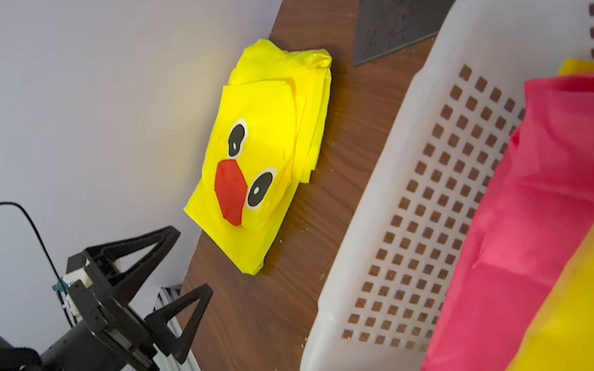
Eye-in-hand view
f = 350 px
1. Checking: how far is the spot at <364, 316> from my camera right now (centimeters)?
Close to 22.1 cm.
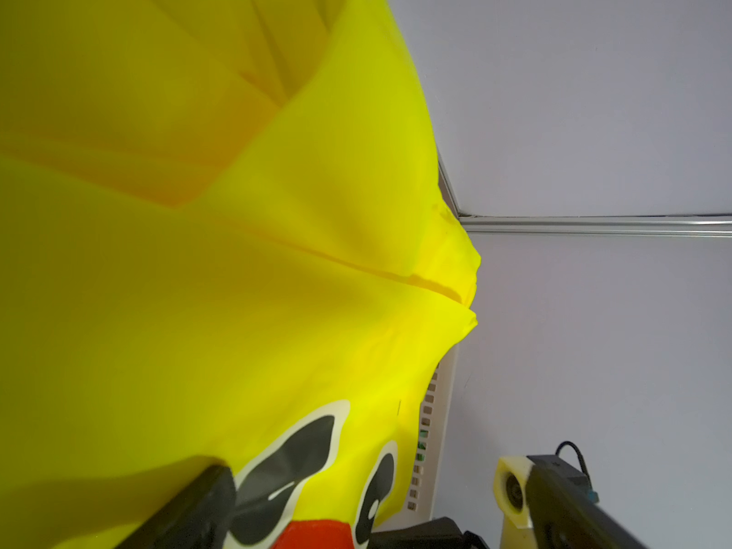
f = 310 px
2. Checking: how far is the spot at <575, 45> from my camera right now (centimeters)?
Close to 33.8 cm.
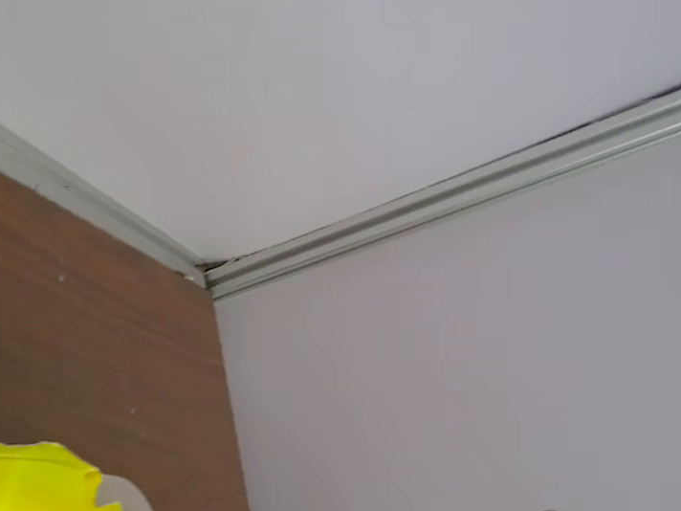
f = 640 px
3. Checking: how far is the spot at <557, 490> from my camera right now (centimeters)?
Close to 66.6 cm.
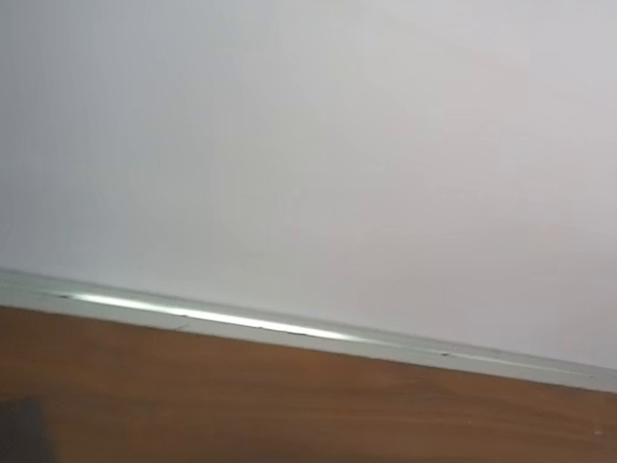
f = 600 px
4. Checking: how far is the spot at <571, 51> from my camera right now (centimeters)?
Close to 44.8 cm.
